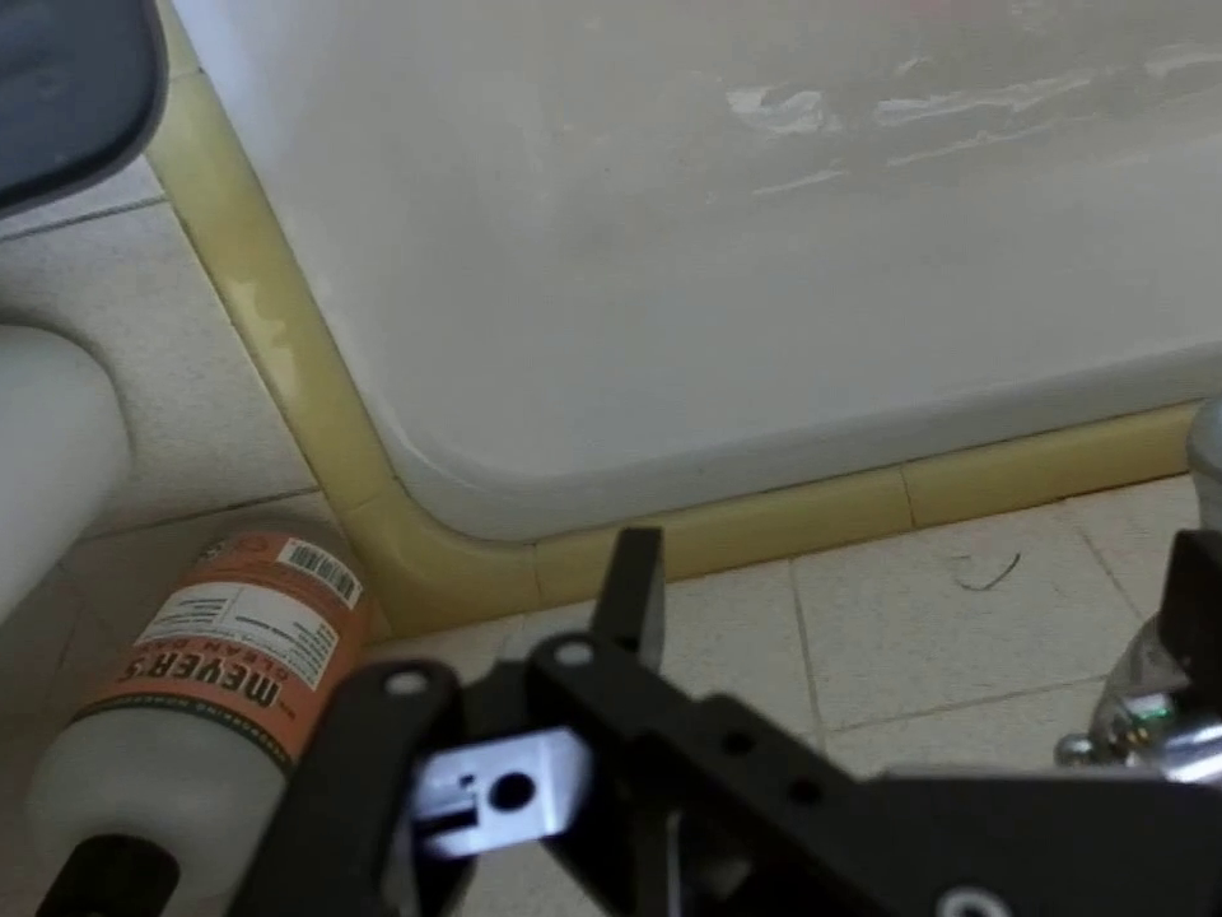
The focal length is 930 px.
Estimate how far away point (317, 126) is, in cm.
33.1
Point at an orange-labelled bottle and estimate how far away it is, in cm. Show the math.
Location: (232, 651)
Endpoints: (132, 834), (294, 531)
Size in the image = sqrt((294 - 132)^2 + (834 - 531)^2) = 344 px
Actual size ≈ 11.2 cm
Depth = focal length * actual size / size in the image = 930 * 11.2 / 344 = 30.3 cm
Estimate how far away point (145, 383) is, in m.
0.32
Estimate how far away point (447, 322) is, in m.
0.39
